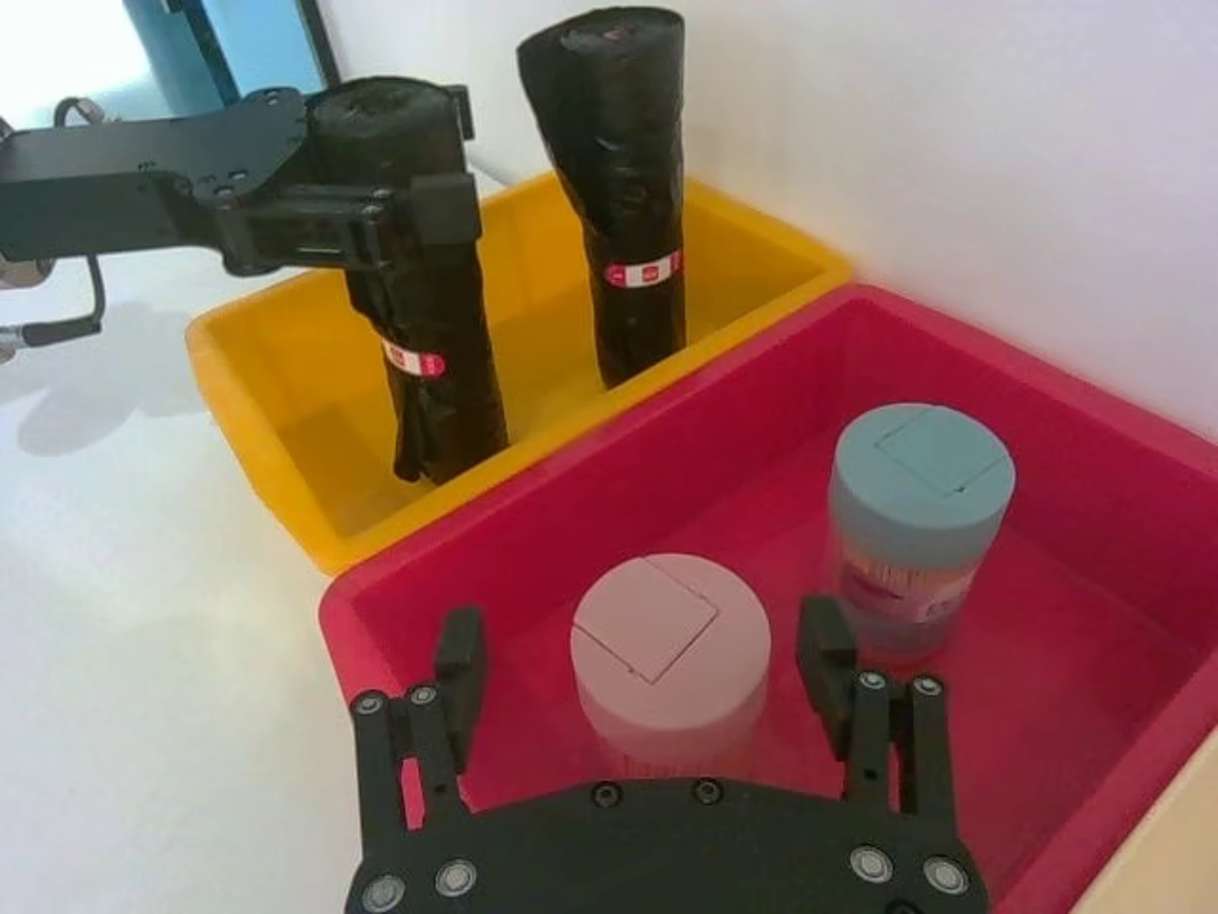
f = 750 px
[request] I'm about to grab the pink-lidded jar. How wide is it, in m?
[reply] 0.048 meters
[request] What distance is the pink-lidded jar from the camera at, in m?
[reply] 0.184 meters
